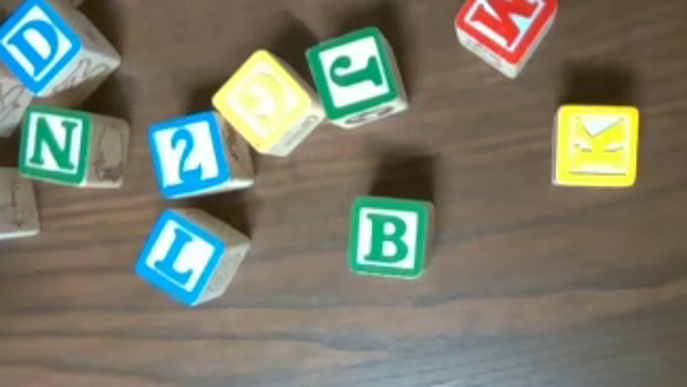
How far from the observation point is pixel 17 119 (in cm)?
33.9

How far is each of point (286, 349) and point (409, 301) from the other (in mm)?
61

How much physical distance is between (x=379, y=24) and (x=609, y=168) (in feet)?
0.387

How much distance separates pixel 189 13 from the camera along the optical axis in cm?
32.5

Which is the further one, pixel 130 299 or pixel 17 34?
pixel 130 299

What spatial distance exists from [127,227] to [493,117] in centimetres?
17.3

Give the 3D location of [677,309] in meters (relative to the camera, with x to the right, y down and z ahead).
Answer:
(0.144, 0.050, 0.275)

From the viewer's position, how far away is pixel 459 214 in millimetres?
297

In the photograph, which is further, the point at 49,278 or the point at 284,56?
the point at 49,278

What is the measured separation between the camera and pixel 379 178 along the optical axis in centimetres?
30.5

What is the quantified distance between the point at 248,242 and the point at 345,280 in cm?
4.6

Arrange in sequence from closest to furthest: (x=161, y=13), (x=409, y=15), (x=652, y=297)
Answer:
1. (x=652, y=297)
2. (x=409, y=15)
3. (x=161, y=13)

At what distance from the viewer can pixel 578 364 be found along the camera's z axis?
28.5 cm

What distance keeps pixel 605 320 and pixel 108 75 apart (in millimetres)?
247

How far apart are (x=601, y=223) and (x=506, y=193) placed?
0.043 m

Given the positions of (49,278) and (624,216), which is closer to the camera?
(624,216)

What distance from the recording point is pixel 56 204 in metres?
0.340

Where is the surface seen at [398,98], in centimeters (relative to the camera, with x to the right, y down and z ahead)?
(2.2, -3.7, 27.4)

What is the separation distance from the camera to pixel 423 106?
30.1 cm

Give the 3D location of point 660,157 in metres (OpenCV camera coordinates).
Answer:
(0.135, -0.016, 0.278)

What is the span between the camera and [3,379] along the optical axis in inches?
13.63

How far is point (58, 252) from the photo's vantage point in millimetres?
339

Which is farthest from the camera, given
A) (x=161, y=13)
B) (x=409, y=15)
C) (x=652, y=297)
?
(x=161, y=13)
